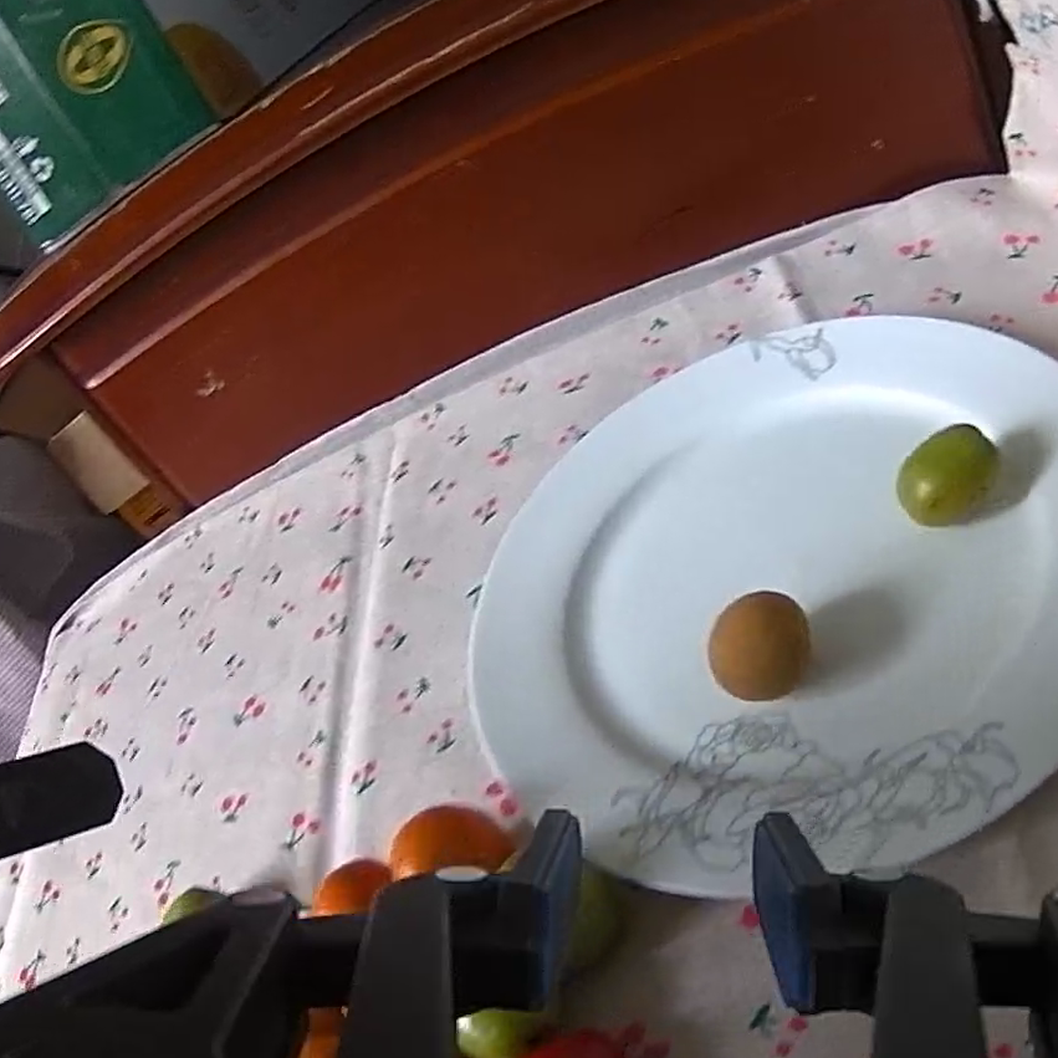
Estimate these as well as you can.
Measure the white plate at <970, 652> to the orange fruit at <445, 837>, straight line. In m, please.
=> 0.142 m.
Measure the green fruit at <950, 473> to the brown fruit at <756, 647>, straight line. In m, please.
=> 0.072 m.
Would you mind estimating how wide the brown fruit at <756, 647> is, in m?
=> 0.026 m.
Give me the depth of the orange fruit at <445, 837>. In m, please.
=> 0.230 m.
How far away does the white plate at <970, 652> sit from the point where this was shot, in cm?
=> 22.3 cm.
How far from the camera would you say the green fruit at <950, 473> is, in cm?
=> 23.8 cm.
